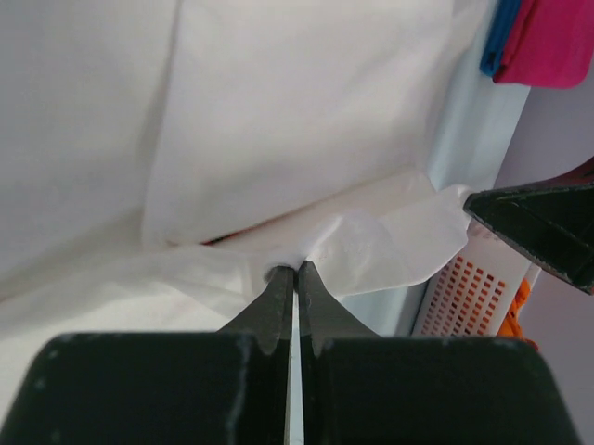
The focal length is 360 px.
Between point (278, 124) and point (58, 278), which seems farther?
point (278, 124)

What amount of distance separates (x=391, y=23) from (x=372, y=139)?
6.4 cm

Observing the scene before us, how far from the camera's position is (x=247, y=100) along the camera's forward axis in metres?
0.152

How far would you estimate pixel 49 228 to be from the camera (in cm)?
11.7

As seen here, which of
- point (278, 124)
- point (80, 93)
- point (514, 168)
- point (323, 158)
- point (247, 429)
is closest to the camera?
point (247, 429)

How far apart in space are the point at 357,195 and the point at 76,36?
0.168 metres

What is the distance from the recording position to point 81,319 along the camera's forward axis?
0.137m

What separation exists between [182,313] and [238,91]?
107mm

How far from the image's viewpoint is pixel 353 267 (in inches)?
6.76

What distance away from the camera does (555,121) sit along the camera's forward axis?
0.535 m

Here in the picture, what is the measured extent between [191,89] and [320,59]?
2.66 inches

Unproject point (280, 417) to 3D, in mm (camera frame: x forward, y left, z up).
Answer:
(66, 4, -35)

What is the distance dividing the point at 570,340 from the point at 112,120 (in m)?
0.737

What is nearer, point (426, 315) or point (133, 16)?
point (133, 16)

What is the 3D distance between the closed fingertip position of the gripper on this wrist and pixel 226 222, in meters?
0.042

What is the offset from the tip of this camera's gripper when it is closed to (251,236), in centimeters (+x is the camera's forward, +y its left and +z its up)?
(3.3, 2.2, 1.2)

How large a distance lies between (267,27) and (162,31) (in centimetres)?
4.3

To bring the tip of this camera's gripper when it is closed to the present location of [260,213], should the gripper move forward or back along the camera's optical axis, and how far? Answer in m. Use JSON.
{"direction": "forward", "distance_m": 0.033}

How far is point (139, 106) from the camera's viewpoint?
4.91 inches

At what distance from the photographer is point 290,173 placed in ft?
0.608

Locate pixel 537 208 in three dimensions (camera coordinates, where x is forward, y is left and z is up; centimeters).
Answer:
(22.9, -15.1, 1.1)

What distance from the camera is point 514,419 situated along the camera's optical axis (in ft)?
0.098

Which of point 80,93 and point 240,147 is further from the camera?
point 240,147

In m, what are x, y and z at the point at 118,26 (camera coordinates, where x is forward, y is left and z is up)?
(0.111, 0.056, 0.061)

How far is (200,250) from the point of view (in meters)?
0.159

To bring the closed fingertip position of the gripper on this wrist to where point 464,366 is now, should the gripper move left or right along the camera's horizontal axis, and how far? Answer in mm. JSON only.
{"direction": "right", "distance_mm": 17}

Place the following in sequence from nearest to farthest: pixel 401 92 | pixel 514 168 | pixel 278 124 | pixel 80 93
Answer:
pixel 80 93
pixel 278 124
pixel 401 92
pixel 514 168
